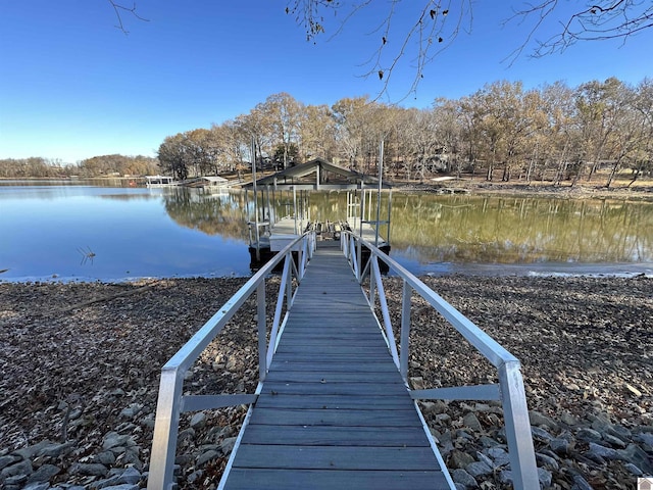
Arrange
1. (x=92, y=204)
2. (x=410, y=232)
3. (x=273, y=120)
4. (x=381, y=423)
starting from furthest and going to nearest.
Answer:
(x=273, y=120) → (x=92, y=204) → (x=410, y=232) → (x=381, y=423)

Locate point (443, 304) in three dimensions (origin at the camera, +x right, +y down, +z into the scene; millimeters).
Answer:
(659, 337, 1694)

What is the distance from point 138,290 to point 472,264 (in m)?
10.9

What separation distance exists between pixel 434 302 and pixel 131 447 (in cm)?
269

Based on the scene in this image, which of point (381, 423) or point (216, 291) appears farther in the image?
point (216, 291)

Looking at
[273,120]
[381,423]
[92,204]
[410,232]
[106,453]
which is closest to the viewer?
[381,423]

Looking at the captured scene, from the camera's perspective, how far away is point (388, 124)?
155 ft

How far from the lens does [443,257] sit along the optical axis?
12.0m

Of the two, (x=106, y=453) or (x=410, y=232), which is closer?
(x=106, y=453)

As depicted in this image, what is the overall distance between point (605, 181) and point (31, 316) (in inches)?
2115

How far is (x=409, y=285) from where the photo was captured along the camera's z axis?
7.79 feet

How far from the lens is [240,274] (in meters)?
10.6

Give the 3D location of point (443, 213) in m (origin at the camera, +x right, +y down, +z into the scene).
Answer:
(8.51, -2.27, 21.88)

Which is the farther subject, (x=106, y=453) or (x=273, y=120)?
(x=273, y=120)

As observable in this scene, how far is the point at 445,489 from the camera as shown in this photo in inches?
59.2

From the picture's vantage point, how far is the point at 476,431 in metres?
2.52

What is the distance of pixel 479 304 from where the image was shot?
6254mm

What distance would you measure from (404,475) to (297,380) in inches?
45.8

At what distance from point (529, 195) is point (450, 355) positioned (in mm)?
36922

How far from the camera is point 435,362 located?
3.87 metres

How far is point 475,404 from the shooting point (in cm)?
290

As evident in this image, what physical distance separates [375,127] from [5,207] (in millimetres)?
45098

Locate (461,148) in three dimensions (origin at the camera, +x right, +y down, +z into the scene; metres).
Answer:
(20.89, -14.90, 46.38)
